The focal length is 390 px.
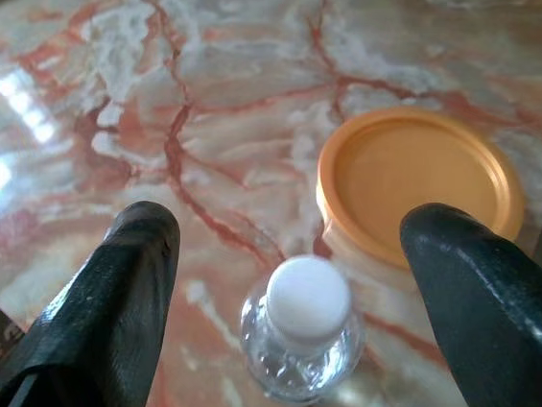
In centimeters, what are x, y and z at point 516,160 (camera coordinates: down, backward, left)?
(-3.5, -32.5, -20.4)

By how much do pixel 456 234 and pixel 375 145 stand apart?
0.625 ft

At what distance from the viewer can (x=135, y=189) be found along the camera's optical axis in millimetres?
308

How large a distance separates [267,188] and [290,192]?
0.060 ft

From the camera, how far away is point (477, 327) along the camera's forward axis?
2.82 inches

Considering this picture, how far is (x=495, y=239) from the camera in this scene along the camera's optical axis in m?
0.075

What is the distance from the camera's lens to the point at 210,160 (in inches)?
12.71

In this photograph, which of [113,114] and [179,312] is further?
[113,114]

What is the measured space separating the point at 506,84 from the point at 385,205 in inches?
9.26

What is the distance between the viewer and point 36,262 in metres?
0.274

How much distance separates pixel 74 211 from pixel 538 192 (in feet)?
1.187

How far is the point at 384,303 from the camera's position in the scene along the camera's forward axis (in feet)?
0.850

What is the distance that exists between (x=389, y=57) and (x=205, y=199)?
244 mm

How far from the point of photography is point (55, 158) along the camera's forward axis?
325mm

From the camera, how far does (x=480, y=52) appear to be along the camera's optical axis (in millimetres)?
402

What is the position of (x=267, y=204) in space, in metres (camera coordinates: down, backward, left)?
(0.001, -0.299, 0.003)

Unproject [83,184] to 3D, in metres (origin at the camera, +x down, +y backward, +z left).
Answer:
(-0.015, -0.310, 0.150)

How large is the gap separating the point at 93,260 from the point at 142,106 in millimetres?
316

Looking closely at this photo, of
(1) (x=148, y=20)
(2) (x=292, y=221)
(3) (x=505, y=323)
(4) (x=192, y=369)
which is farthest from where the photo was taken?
(1) (x=148, y=20)

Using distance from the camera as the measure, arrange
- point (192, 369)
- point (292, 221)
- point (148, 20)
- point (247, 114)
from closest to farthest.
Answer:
point (192, 369) → point (292, 221) → point (247, 114) → point (148, 20)

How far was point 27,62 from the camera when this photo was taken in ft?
1.297

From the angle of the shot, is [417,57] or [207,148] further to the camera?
[417,57]

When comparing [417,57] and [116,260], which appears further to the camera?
[417,57]
